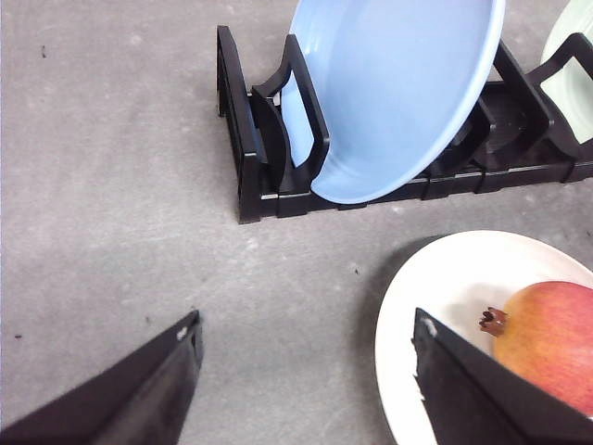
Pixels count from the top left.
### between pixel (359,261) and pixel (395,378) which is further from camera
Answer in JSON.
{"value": "pixel (359,261)"}

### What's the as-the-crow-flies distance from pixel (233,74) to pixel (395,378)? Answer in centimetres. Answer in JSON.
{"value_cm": 22.7}

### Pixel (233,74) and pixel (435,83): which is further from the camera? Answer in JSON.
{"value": "pixel (233,74)"}

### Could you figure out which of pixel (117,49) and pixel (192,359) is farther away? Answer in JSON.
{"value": "pixel (117,49)"}

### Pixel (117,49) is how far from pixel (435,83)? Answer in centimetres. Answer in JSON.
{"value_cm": 30.1}

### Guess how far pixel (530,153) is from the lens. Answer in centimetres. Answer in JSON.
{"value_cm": 38.1}

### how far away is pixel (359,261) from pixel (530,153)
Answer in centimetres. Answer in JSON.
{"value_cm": 19.5}

